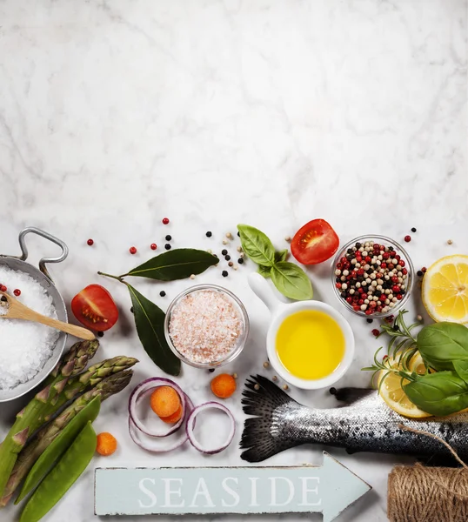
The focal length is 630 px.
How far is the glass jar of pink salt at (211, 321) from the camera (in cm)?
53.6
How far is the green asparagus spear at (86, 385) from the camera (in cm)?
55.7
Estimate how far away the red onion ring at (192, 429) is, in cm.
55.9
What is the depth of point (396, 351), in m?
0.550
